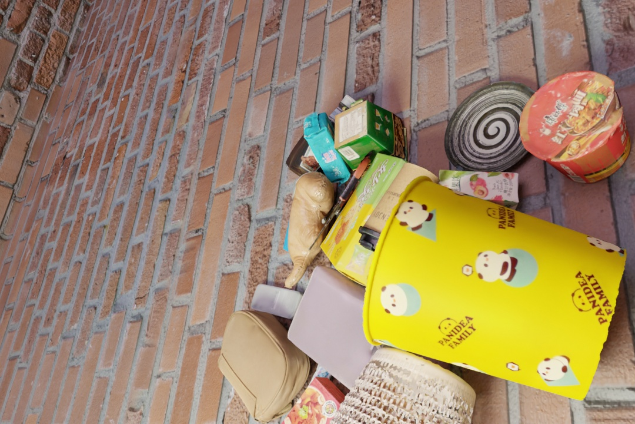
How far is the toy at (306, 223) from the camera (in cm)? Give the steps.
Opposite edges: (318, 171), (291, 288)
Real span across the view ≈ 23.1 cm
Span in the image = √((318 − 291)² + (288 − 171)²) = 120 px
Focal length ≈ 540 px
Depth = focal length × real span ÷ span in the image = 540 × 23.1 ÷ 120 = 104.0 cm
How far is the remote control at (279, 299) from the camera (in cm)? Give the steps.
Opposite edges: (253, 294), (298, 306)
Real span across the view ≈ 9.2 cm
Span in the image = √((298 − 253)² + (306 − 294)²) = 47 px
Depth = focal length × real span ÷ span in the image = 540 × 9.2 ÷ 47 = 105.7 cm
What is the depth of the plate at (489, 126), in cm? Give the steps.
Opposite edges: (444, 150), (526, 150)
Real span across the view ≈ 13.8 cm
Span in the image = 526 − 444 = 82 px
Depth = focal length × real span ÷ span in the image = 540 × 13.8 ÷ 82 = 90.9 cm
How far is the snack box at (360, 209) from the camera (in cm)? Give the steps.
Opposite edges: (382, 154), (343, 274)
Real span across the view ≈ 21.7 cm
Span in the image = √((382 − 343)² + (274 − 154)²) = 126 px
Depth = focal length × real span ÷ span in the image = 540 × 21.7 ÷ 126 = 93.0 cm
